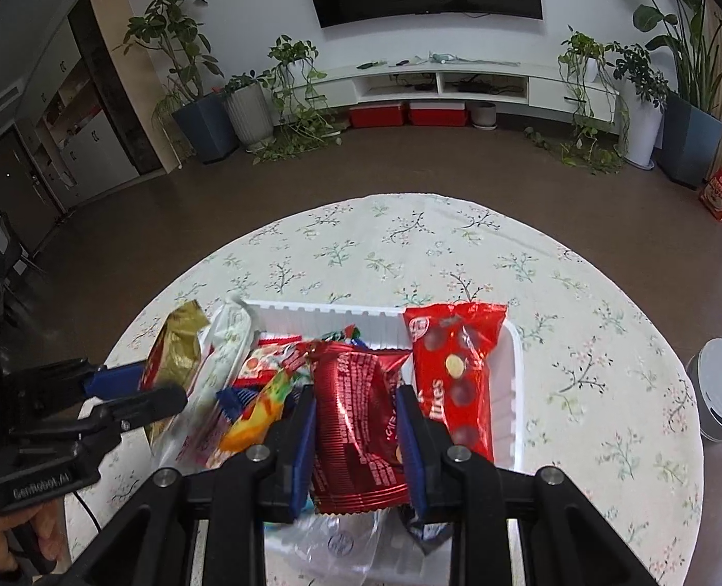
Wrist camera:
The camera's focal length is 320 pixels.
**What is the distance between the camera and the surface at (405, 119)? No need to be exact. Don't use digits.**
One thousand seven hundred forty-nine millimetres

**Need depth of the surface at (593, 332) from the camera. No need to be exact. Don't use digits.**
Two hundred twenty-five millimetres

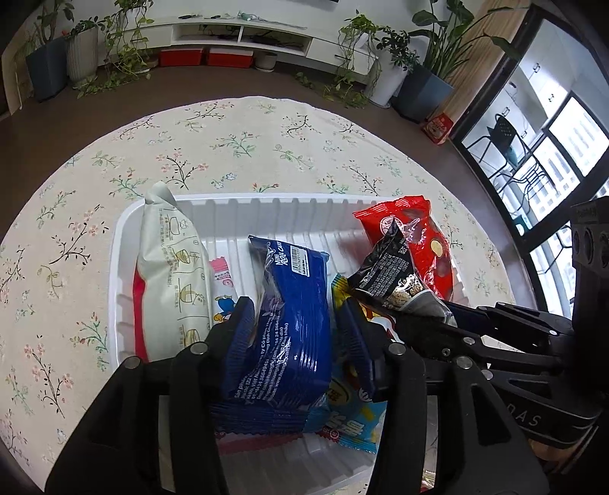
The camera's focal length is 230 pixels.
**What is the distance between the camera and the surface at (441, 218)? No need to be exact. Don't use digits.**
Two hundred sixty-seven millimetres

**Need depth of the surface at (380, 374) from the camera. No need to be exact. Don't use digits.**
Sixty-six millimetres

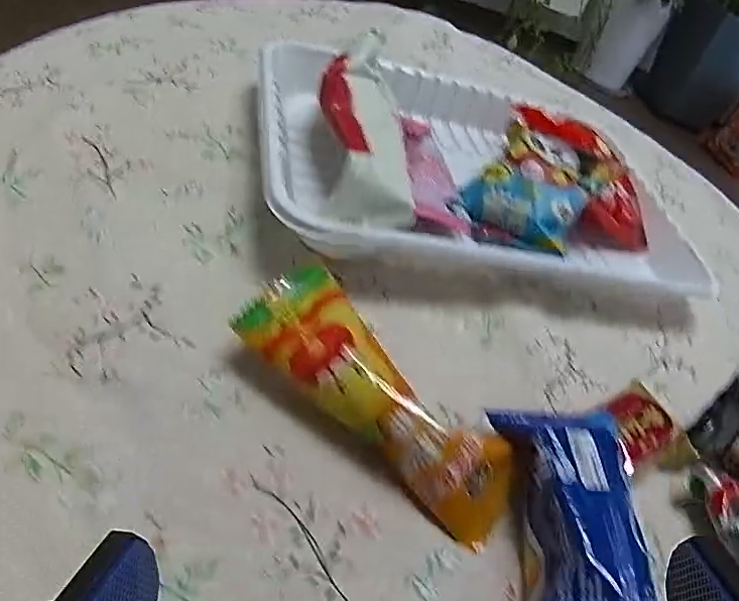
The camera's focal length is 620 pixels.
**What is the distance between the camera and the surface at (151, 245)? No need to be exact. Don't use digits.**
Two hundred seventy-three millimetres

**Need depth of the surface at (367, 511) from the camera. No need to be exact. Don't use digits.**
Two hundred thirteen millimetres

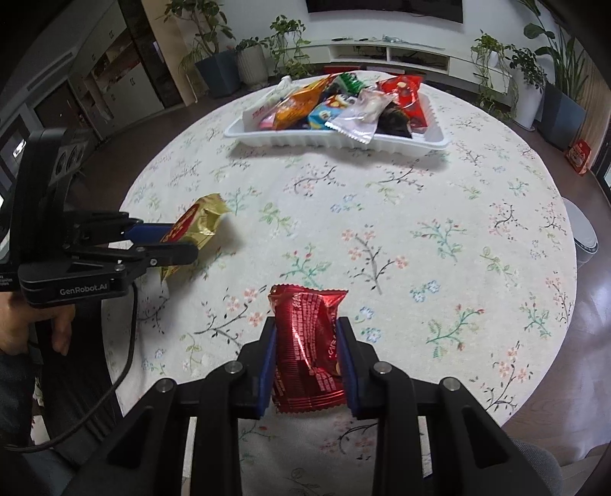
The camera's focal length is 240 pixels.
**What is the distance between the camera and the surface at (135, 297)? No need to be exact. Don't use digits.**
One hundred eighty-four millimetres

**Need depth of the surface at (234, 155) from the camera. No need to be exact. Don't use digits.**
Two hundred seventy-nine millimetres

